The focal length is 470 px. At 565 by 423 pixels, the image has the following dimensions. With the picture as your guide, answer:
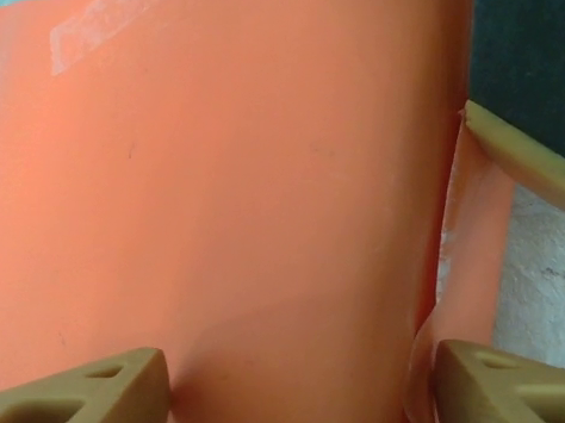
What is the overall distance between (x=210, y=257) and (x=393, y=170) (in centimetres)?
4.2

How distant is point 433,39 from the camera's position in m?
0.08

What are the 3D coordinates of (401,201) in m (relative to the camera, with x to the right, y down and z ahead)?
(0.020, -0.002, 0.080)

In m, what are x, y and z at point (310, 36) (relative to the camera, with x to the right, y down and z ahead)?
(0.006, -0.036, 0.094)

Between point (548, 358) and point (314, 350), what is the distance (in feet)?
0.25

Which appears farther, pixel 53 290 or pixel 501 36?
pixel 53 290

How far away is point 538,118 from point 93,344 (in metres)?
0.11

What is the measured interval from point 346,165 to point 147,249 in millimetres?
53

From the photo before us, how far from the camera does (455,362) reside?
82 mm

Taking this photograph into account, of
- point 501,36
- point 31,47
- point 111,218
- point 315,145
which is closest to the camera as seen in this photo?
point 501,36

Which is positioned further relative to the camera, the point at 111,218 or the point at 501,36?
the point at 111,218

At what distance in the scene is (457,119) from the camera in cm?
8.6

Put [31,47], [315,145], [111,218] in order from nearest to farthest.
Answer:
[315,145], [111,218], [31,47]

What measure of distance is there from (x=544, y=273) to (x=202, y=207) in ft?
0.30

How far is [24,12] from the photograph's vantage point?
15.8cm

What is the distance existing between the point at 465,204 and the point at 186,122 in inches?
2.55

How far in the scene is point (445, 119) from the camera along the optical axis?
3.24 inches

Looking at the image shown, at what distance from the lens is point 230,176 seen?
98 mm

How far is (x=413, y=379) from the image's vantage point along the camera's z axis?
8.2 cm

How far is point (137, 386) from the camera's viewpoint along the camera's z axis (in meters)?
0.08

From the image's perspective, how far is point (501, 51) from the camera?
6.3 centimetres

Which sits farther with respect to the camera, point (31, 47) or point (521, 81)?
point (31, 47)

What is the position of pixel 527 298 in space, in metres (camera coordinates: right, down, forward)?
(0.067, 0.024, 0.126)
